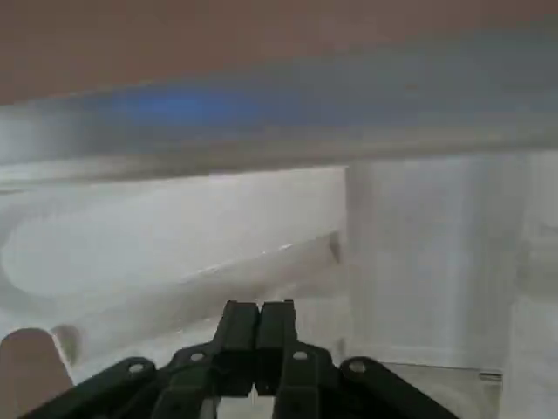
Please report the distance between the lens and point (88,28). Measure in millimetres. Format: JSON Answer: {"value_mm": 286}
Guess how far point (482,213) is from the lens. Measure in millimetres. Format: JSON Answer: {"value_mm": 238}
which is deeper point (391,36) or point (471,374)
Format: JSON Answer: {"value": "point (471,374)"}
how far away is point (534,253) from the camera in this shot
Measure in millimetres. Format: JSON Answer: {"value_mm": 237}
